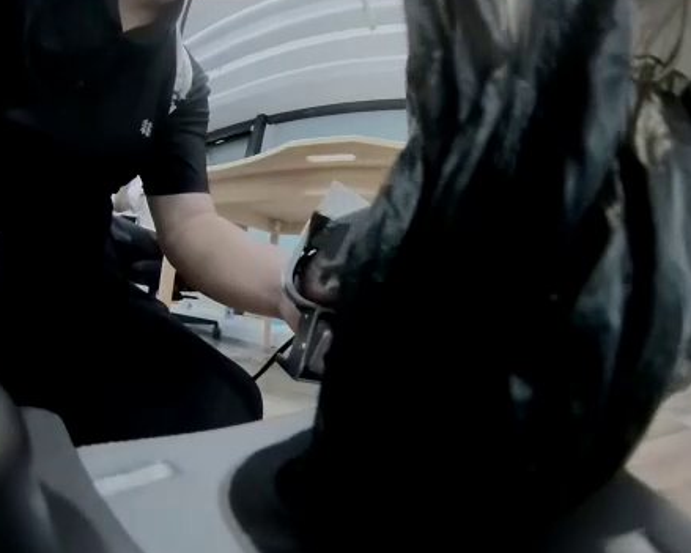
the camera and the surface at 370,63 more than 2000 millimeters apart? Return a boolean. False
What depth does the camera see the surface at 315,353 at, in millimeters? 157
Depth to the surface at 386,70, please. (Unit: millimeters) 1278
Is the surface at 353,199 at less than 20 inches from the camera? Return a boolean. True
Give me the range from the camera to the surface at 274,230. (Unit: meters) 1.279
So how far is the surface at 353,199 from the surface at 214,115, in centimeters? 262.0
